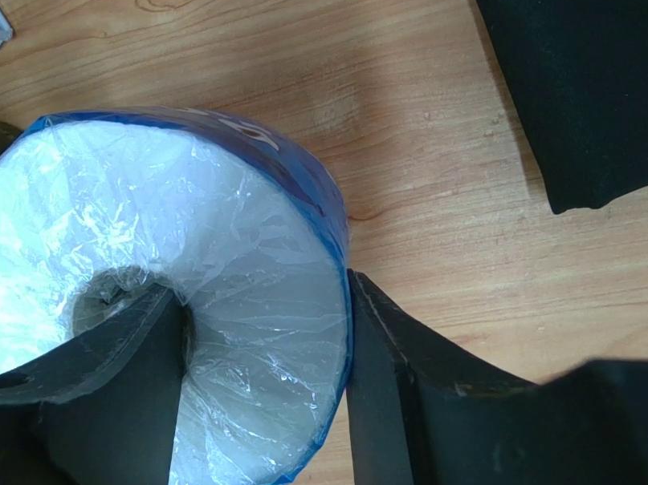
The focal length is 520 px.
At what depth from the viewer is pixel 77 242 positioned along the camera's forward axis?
118mm

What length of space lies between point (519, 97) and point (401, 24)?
2.02 inches

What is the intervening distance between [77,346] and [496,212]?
17.2 centimetres

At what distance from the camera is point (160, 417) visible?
0.353 feet

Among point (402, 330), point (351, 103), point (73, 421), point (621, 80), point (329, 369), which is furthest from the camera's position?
point (351, 103)

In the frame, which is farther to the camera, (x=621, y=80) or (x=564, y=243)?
(x=564, y=243)

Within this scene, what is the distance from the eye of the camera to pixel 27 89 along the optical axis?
0.721 ft

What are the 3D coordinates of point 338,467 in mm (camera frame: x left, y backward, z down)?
(-6, -254, 108)

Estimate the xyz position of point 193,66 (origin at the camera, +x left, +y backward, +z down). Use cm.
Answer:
(5.5, -21.0, -7.4)

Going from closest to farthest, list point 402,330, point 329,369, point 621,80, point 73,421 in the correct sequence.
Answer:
point 73,421 < point 402,330 < point 329,369 < point 621,80

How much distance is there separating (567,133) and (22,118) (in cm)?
22.7

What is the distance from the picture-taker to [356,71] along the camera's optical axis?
0.205 meters

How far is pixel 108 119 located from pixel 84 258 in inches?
1.33

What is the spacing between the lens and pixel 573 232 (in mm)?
214

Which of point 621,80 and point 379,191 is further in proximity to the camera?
point 379,191

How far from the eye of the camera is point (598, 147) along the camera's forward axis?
18.3cm

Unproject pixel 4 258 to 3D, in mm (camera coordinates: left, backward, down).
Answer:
(79, -120, 4)

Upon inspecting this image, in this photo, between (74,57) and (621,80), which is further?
(74,57)

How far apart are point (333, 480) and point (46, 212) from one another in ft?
0.652

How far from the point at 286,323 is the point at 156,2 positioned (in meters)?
0.157

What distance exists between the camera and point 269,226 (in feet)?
0.386

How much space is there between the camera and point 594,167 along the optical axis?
0.183m

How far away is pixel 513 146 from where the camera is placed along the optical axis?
0.680 ft
